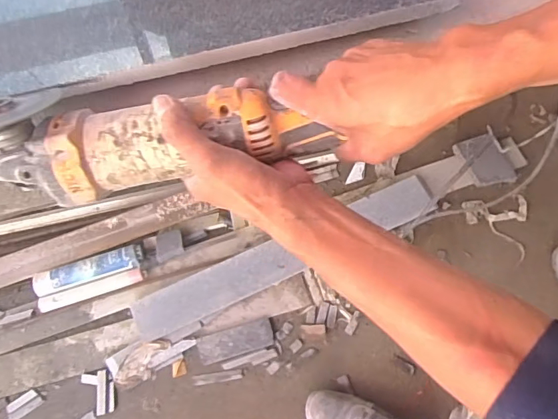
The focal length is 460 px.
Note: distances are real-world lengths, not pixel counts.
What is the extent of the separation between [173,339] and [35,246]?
1.388ft

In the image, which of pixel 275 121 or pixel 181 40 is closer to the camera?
pixel 275 121

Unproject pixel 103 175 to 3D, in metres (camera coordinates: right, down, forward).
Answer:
(-0.142, -0.028, 0.374)

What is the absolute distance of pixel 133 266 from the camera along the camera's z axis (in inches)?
43.98

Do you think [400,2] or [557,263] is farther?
[557,263]

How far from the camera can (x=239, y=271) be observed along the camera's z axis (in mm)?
1120

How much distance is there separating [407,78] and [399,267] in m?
0.133

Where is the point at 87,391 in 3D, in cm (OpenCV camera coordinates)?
(-43.6, 41.7, 105.6)

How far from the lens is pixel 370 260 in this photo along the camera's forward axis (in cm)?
33.3

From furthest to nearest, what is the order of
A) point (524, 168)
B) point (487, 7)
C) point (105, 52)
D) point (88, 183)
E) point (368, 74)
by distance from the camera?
point (524, 168), point (487, 7), point (105, 52), point (88, 183), point (368, 74)

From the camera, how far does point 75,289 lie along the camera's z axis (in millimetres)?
1113

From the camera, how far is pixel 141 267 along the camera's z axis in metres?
1.118

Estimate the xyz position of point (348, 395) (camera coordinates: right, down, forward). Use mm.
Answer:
(152, 409, 1018)

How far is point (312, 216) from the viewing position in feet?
1.148

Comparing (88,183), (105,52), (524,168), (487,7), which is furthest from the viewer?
(524,168)

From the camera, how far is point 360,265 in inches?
13.06

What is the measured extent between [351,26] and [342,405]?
80.5 cm

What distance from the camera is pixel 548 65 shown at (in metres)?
0.290

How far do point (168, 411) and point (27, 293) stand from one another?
0.463 metres

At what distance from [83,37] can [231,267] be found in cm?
76.9

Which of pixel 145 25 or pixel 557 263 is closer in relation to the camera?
pixel 145 25

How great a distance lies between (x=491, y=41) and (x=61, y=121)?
1.063 ft

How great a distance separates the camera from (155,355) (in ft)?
3.502
